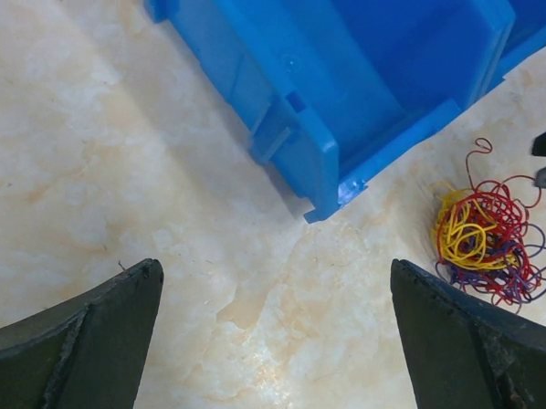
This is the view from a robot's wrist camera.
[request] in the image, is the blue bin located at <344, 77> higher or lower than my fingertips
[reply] higher
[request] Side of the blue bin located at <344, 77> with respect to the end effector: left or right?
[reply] right
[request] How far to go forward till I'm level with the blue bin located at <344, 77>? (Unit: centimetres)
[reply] 22.9 centimetres
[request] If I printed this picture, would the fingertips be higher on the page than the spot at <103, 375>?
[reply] yes
